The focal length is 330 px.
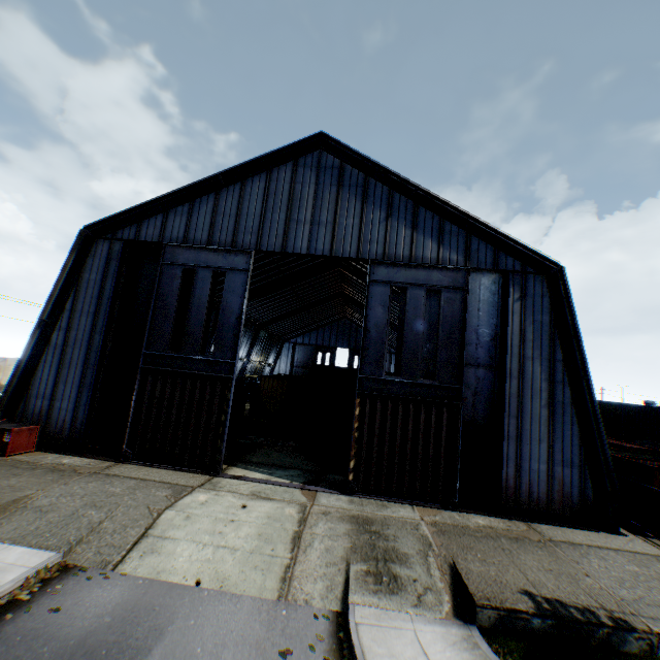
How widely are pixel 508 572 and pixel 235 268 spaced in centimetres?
1527

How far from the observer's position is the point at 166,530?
392 inches

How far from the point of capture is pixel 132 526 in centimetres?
1000

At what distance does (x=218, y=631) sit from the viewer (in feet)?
22.9

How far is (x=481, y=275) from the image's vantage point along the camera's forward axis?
15.3 meters

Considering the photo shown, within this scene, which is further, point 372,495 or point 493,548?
point 372,495

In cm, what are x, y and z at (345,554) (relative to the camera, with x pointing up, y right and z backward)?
(-656, 47, -966)

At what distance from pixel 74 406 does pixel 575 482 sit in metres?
22.7

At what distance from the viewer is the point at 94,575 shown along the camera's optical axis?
8.27m

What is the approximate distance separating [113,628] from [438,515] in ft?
35.3

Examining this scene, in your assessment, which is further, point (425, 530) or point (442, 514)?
point (442, 514)

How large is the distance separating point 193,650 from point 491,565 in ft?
26.2

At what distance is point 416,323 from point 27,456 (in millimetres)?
18068

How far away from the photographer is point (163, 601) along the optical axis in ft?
25.1

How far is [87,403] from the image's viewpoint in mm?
15750

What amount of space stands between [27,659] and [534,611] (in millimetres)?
10378

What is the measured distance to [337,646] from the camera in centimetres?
695

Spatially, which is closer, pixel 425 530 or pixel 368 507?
pixel 425 530

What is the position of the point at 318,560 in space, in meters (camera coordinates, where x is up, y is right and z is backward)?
(-6.54, -0.34, -9.37)

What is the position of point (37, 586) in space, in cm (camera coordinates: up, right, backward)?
(-597, -681, -768)

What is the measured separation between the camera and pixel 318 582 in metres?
8.71

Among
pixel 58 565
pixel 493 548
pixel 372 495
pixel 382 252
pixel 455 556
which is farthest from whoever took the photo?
pixel 382 252

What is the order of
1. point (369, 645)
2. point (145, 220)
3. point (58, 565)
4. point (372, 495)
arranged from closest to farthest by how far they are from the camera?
point (369, 645) → point (58, 565) → point (372, 495) → point (145, 220)
